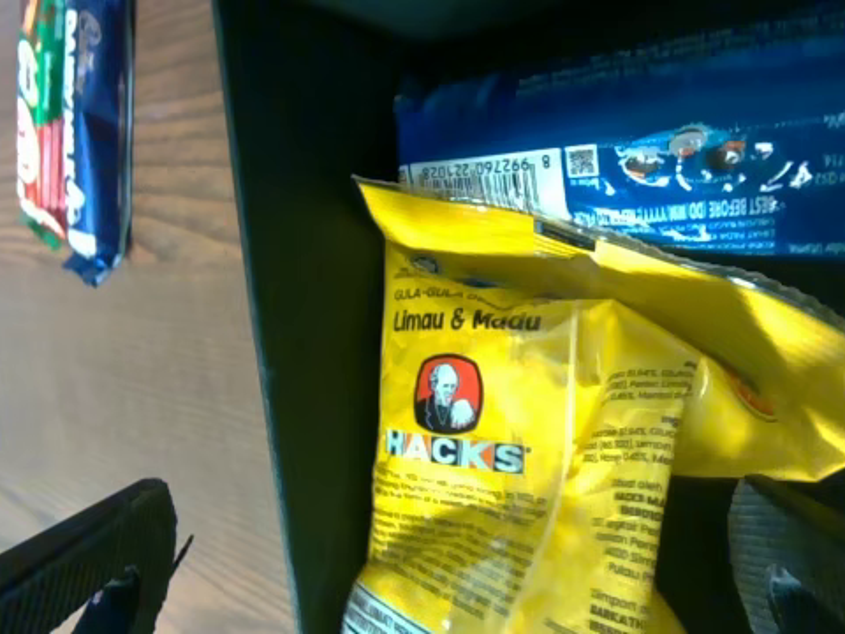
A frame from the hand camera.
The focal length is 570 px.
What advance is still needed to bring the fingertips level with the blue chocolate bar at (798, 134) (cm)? 2.5 centimetres in the pointing direction.
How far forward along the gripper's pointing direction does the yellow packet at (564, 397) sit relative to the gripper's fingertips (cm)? It's 2.1 centimetres.
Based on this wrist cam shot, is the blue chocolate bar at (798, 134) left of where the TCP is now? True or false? False.
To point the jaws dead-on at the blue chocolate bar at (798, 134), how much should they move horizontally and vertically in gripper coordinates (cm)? You'd move 5.8 centimetres to the right and 5.9 centimetres up.
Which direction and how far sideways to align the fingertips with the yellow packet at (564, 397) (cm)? Probably 2.3 centimetres to the right.
